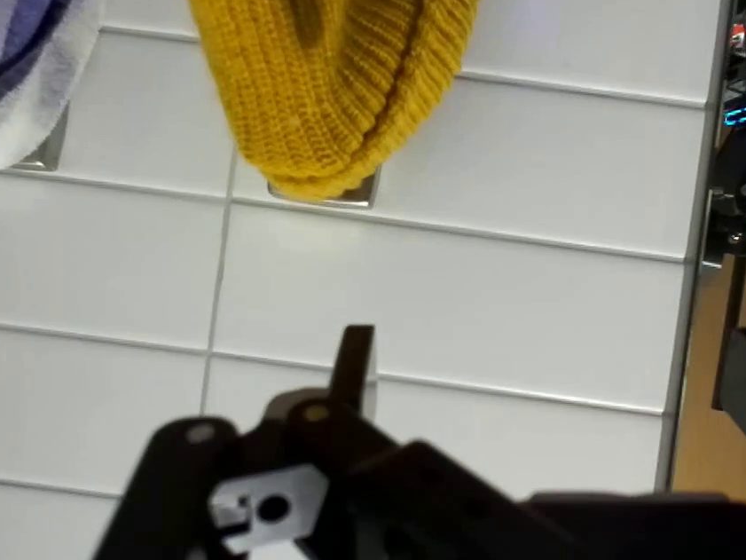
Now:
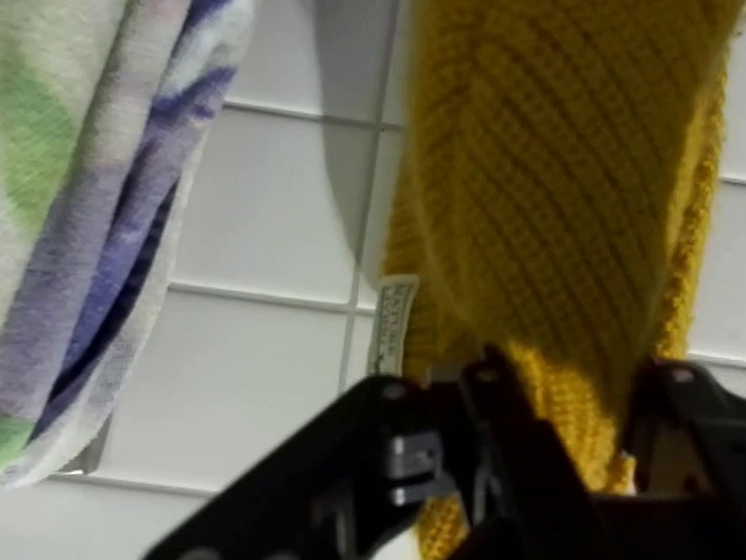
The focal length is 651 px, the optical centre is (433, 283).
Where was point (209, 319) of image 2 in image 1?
[136, 53]
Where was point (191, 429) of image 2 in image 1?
[125, 140]
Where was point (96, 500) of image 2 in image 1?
[57, 192]
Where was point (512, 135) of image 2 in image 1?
out of view
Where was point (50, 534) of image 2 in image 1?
[26, 218]
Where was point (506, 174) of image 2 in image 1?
out of view
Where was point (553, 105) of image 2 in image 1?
out of view
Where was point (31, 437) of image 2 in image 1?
out of view
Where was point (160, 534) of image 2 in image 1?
[106, 219]
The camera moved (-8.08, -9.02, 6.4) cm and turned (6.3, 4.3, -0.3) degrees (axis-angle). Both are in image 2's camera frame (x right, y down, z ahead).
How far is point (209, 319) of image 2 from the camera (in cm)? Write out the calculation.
In image 1: (136, 53)
Lens distortion: small
Corrected for the turn = (136, 53) rotated by (-6.3, -4.3, 0.3) degrees = (87, 122)
Shift in y = 122 − 319 = -197 px
Pixels from centre = 122 − 283 = -161 px
Depth = (focal length × move down − pixels from centre × move ahead) ÷ shift = (651 × (-9.02) − (-161) × 6.4) ÷ (-197) = (-5872.02 − (-1030.4)) ÷ (-197) = -4841.62 ÷ (-197) = 24.6 cm
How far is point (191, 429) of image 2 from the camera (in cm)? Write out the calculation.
In image 1: (125, 140)
Lens distortion: small
Corrected for the turn = (125, 140) rotated by (-6.3, -4.3, 0.3) degrees = (70, 208)
Shift in y = 208 − 429 = -221 px
Pixels from centre = 208 − 283 = -75 px
Depth = (focal length × move down − pixels from centre × move ahead) ÷ shift = (651 × (-9.02) − (-75) × 6.4) ÷ (-221) = (-5872.02 − (-480)) ÷ (-221) = -5392.02 ÷ (-221) = 24.4 cm
